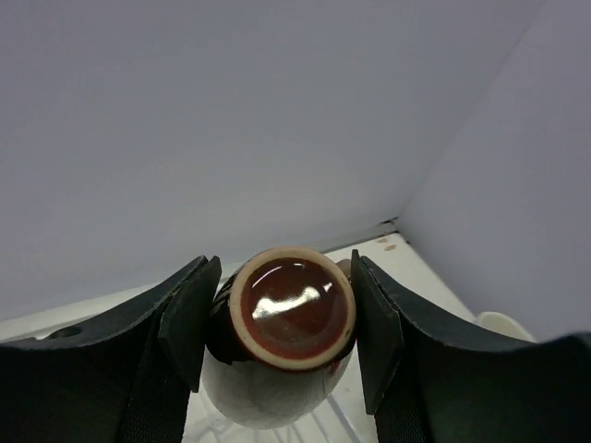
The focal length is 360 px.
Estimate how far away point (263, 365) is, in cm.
10.4
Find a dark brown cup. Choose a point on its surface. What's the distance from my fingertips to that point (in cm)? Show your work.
Where the fingertips would meet: pixel (281, 284), depth: about 14.8 cm
Dark brown cup: pixel (280, 341), depth: about 10.7 cm
Ahead = object depth - fingertip depth = 10.7 - 14.8 = -4.1 cm
Right of the fingertips: about 0.2 cm
Down from the fingertips: about 1.0 cm
Distance = sqrt(ahead^2 + right^2 + down^2) = sqrt((-4.1)^2 + 0.2^2 + 1.0^2) = 4.2 cm
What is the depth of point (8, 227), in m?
0.296
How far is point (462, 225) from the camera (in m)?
0.635
